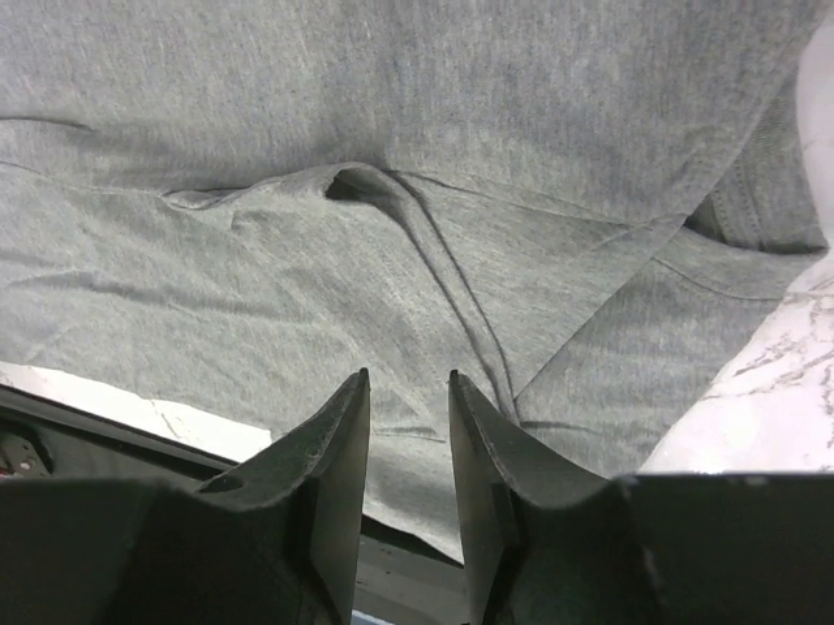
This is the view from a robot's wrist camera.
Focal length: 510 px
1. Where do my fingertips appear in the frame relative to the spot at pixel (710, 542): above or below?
Above
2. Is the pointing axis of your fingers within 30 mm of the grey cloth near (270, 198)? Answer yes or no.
No
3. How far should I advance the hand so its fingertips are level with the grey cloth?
105 mm
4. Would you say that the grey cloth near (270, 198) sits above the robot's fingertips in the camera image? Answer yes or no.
Yes
